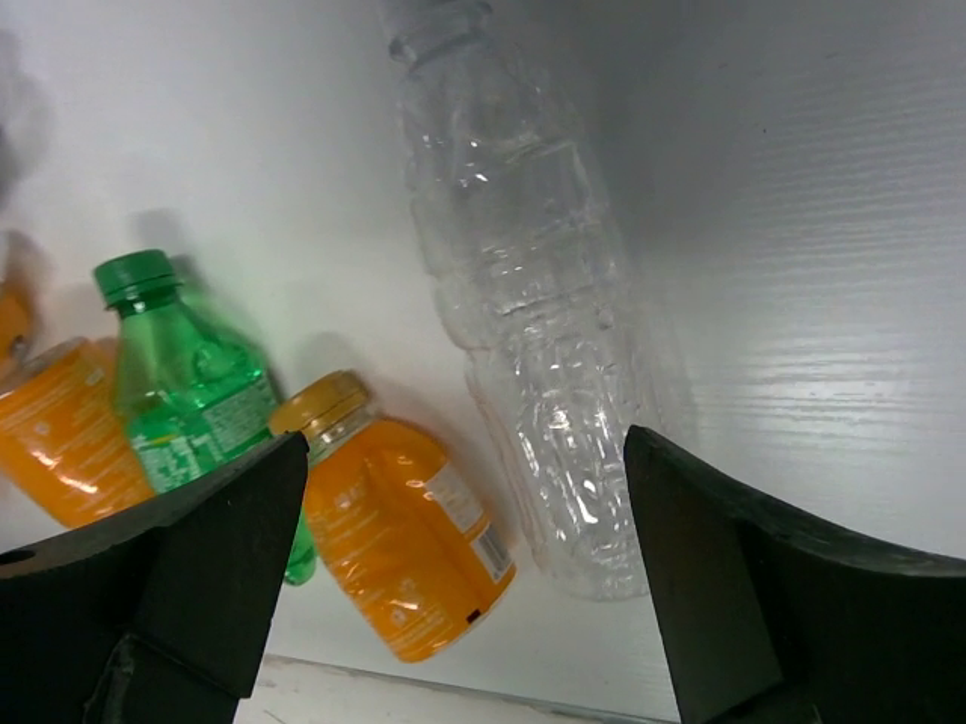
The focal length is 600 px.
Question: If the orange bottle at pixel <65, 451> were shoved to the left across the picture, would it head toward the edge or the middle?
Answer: the edge

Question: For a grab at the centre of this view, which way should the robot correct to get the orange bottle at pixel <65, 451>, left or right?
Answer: left

